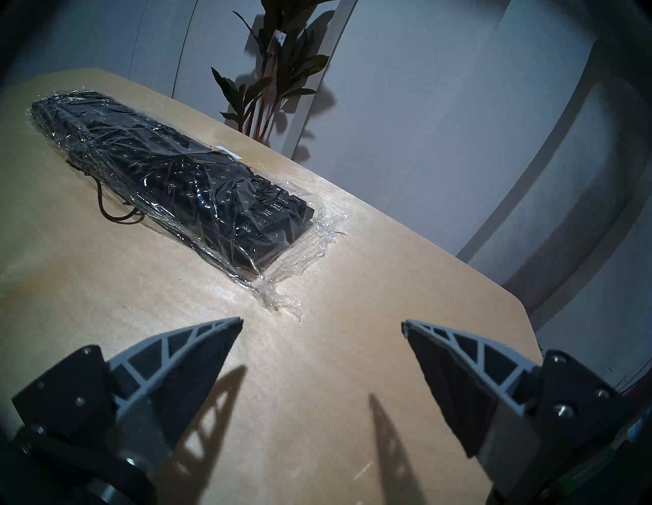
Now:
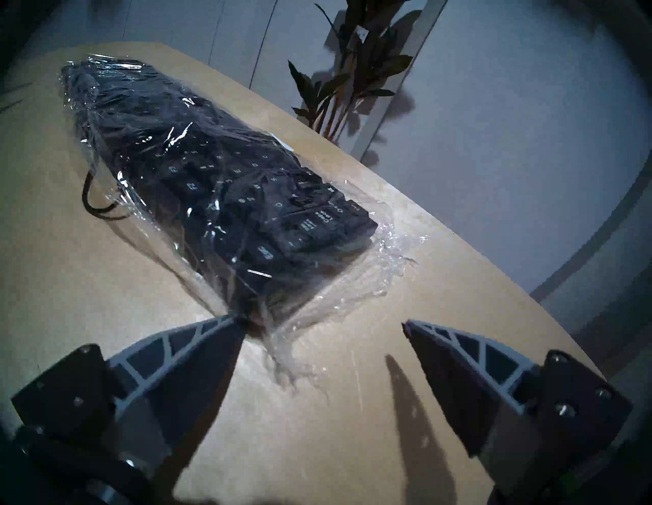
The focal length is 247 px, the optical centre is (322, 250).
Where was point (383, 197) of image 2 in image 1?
[316, 187]
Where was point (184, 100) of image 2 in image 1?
[154, 130]
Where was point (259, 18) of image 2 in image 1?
[178, 27]
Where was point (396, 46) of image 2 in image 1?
[313, 46]
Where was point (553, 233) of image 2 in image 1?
[470, 199]
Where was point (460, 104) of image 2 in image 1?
[376, 96]
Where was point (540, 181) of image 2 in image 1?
[453, 156]
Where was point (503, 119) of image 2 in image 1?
[416, 105]
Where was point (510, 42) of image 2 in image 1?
[419, 32]
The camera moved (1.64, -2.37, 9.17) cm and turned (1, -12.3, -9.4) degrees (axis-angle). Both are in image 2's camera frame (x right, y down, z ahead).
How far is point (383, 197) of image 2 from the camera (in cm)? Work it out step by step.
In image 1: (316, 187)
Lens distortion: small
With the camera's turn undone = (316, 187) rotated by (-1, 12.3, 9.4) degrees = (380, 194)
Disparity in x = 380 − 383 = -3 px, too small to triangulate
Depth by eye ≈ 28.4 cm
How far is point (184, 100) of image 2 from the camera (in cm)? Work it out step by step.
In image 1: (154, 130)
Lens distortion: too large to triangulate
Depth by eye ≈ 20.6 cm
